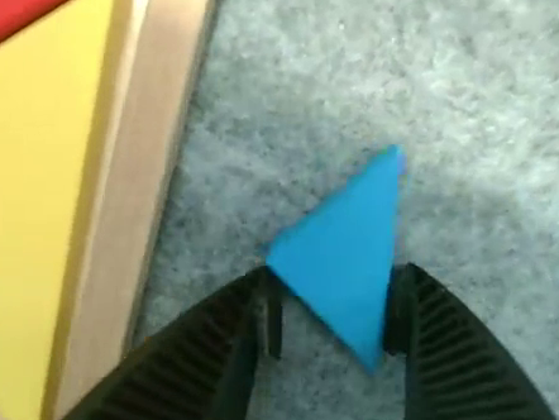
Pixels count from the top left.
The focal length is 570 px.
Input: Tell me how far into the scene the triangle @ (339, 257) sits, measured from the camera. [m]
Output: Roughly 0.108 m.
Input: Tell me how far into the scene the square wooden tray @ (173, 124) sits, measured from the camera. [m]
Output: Roughly 0.103 m.
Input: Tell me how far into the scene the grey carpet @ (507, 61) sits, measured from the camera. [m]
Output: Roughly 0.103 m.
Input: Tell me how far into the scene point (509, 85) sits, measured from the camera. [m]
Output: Roughly 0.105 m.
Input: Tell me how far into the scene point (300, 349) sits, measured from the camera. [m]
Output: Roughly 0.128 m.
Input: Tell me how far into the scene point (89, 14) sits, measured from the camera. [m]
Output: Roughly 0.096 m.
